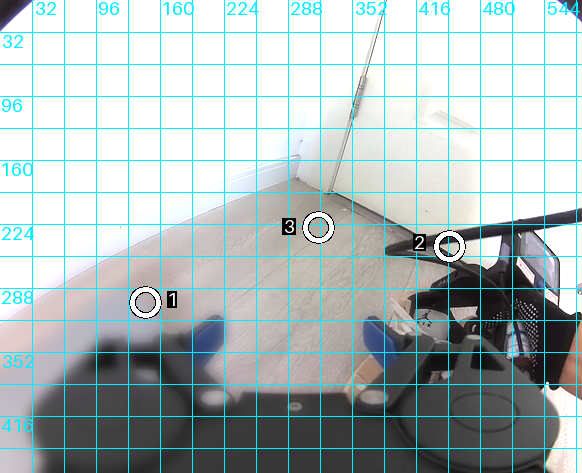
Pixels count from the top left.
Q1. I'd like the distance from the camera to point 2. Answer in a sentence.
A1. It's roughly 571 mm from the lens.

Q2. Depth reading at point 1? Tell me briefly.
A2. About 325 mm.

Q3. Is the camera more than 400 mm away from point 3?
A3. yes

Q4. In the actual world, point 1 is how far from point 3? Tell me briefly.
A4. About 367 mm.

